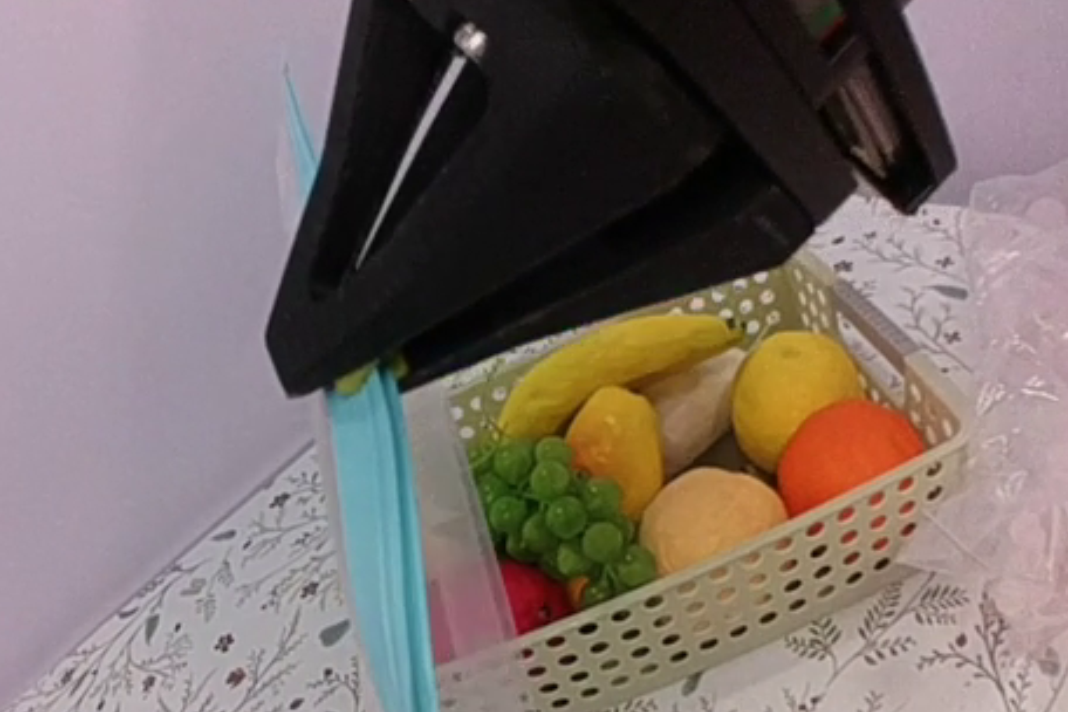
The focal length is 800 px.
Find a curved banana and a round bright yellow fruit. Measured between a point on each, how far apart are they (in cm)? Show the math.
Curved banana: at (617, 354), depth ≈ 40.5 cm
Round bright yellow fruit: at (795, 392), depth ≈ 37.3 cm
Gap in the image plane ≈ 8.9 cm
Depth gap = 40.5 − 37.3 = 3.2 cm
Straight-line distance = √(gap in the image plane² + depth gap²) = √(8.9² + 3.2²) = 9.5 cm
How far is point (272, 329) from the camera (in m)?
0.132
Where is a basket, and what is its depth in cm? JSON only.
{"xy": [724, 612], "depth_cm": 32.4}
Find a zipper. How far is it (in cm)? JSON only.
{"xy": [385, 558], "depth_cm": 11.0}
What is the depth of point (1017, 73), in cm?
44.9
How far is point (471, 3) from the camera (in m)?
0.087
